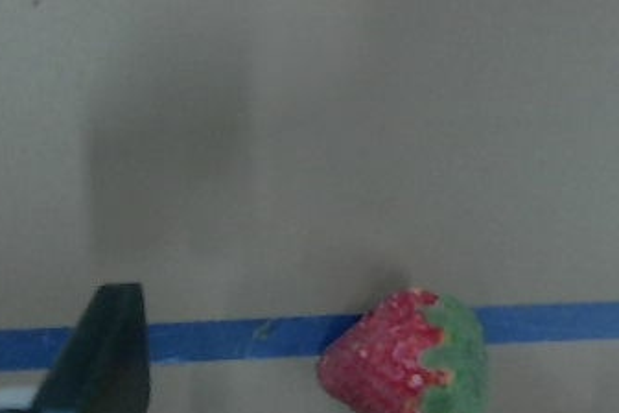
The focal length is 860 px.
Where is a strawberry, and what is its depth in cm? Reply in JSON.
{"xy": [406, 367], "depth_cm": 17.1}
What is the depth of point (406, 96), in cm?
18.7
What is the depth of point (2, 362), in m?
0.182
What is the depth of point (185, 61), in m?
0.176
